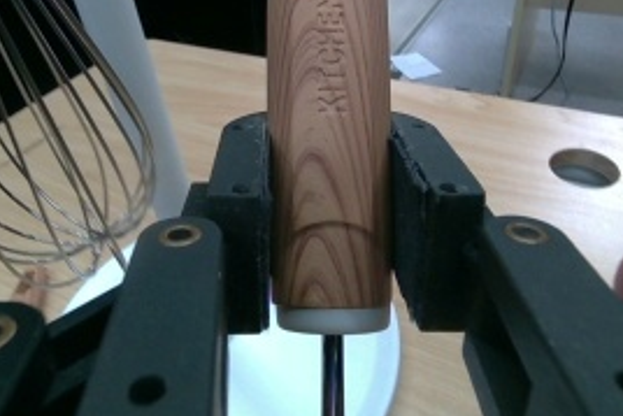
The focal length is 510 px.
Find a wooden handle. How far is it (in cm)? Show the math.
Location: (326, 5)
Edges: (268, 97), (389, 97)
Size in the image = 389 − 268 = 121 px
True size ≈ 2.3 cm
Distance from the camera = focal length × true size ÷ size in the image = 510 × 2.3 ÷ 121 = 9.7 cm
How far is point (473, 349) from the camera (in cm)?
7.6
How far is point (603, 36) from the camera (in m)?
1.943
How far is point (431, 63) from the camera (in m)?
1.861
